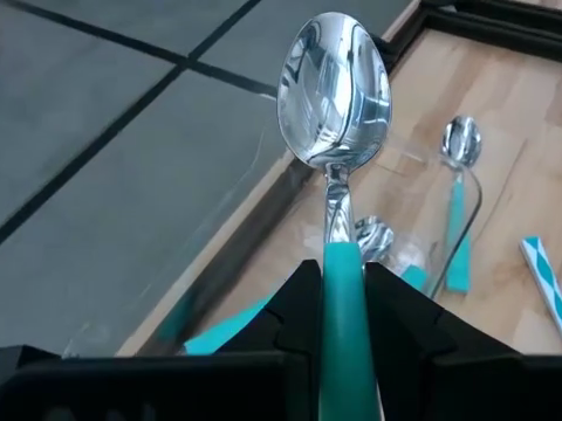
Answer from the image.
- Depth of the spot at pixel (x=245, y=205) from the viewer?
(a) 3.0 ft
(b) 1.9 ft
(c) 1.2 ft
- c
- which is deeper the spot at pixel (x=22, y=173) or the spot at pixel (x=158, y=226)
(a) the spot at pixel (x=158, y=226)
(b) the spot at pixel (x=22, y=173)
- b
- distance from the spot at pixel (x=114, y=67) to the spot at pixel (x=316, y=220)?
(a) 3.2 ft
(b) 6.7 ft
- b
- Would you say the spot at pixel (x=175, y=68) lies more than 4 ft from where the camera is?
(a) No
(b) Yes
- b
- What distance separates the spot at pixel (x=245, y=205) from the spot at pixel (x=158, y=226)?
(a) 2.6 ft
(b) 5.4 ft
(c) 3.8 ft
- c
- Estimate the camera's range to the spot at pixel (x=29, y=27).
(a) 7.9 ft
(b) 4.0 ft
- a
